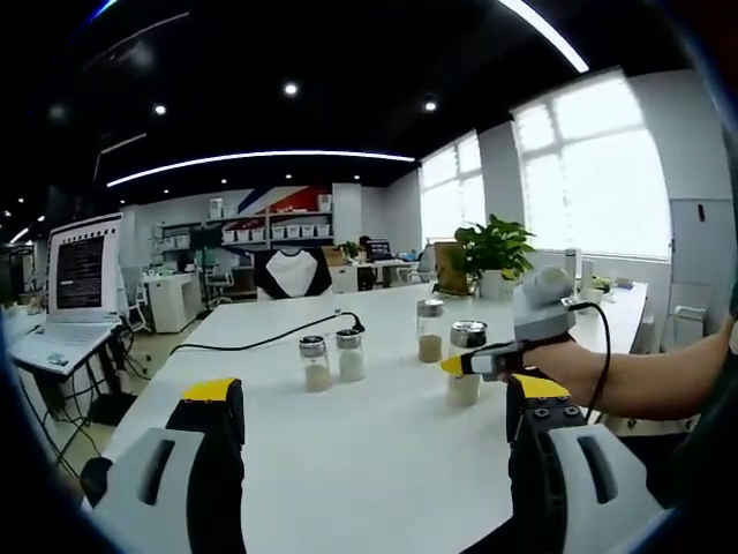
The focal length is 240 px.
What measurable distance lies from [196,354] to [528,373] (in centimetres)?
66.7

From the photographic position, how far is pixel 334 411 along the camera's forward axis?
12.38 inches

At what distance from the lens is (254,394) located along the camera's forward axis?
13.40 inches

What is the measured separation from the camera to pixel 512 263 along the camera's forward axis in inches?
37.17

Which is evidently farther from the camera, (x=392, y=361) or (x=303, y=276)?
(x=303, y=276)

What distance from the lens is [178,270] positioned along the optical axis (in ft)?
13.54

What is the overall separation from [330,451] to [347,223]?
5.31m

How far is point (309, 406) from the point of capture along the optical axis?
32.4 cm

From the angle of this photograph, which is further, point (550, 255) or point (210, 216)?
point (210, 216)

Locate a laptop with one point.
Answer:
(69, 289)

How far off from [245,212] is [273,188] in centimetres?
86.9

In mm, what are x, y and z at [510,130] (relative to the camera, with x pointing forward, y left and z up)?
(2229, -1605, 1728)

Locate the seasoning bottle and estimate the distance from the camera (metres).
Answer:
[464, 390], 0.304 metres

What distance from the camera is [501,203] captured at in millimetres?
2641

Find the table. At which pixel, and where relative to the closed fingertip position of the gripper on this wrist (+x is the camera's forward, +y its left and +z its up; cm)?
(346, 450), offset (10.9, 3.5, -16.2)

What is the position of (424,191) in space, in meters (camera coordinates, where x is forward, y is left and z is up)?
(4.326, -0.894, 1.565)

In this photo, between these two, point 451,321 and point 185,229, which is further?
point 185,229

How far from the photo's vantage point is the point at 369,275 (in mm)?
3886

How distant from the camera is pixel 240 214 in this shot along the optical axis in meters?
4.76

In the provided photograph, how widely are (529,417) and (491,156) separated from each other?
131.11 inches
